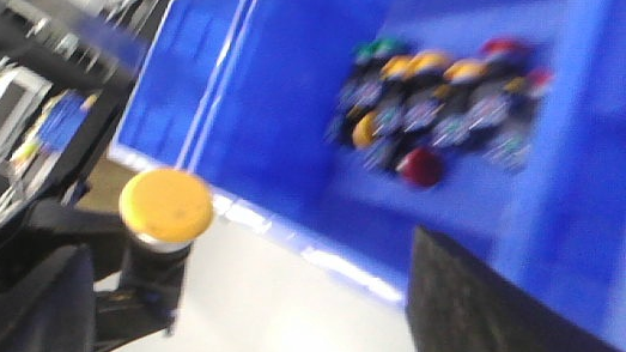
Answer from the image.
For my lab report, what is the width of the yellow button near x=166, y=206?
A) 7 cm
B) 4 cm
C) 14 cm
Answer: B) 4 cm
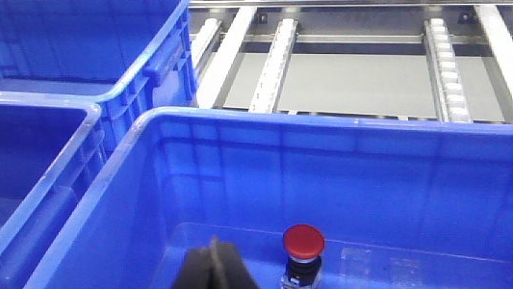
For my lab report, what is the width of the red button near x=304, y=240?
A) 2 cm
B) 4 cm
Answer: B) 4 cm
